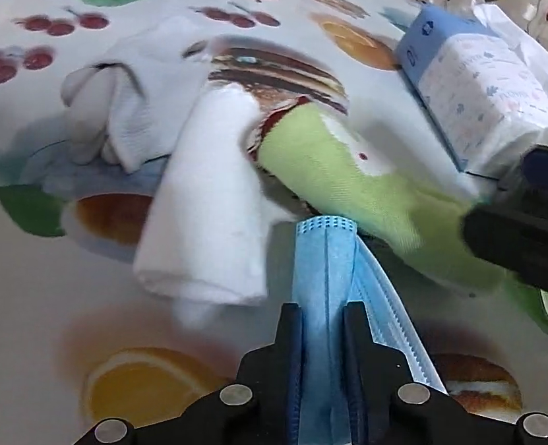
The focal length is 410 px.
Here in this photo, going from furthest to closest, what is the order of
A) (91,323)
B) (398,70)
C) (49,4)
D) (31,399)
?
(398,70), (49,4), (91,323), (31,399)

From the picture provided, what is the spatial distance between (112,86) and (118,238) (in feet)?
0.195

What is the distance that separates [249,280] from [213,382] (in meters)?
0.039

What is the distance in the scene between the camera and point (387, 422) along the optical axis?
0.073 m

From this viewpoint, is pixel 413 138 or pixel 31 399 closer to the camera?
pixel 31 399

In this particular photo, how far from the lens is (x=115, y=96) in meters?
0.141

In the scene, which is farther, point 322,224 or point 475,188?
point 475,188

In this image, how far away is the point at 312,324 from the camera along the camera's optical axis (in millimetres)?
117

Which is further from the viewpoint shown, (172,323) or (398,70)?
(398,70)

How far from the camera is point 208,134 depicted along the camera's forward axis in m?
0.164

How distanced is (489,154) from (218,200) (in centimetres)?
17.9

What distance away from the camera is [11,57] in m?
0.196

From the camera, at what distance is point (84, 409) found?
11.3 cm

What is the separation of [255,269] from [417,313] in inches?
3.10

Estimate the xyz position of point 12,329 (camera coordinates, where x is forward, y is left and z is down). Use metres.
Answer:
(0.120, 0.094, 0.038)

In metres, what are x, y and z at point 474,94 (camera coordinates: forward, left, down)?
(0.230, -0.128, -0.083)

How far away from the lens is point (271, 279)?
16.3 cm

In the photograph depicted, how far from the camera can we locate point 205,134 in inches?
6.44

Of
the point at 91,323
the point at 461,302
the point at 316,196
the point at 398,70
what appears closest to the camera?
the point at 91,323

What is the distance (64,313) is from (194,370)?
0.167 ft

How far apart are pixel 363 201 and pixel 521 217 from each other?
0.058 m

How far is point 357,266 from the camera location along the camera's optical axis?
0.431 feet

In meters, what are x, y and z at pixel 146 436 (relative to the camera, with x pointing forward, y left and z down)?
(0.071, 0.027, 0.043)
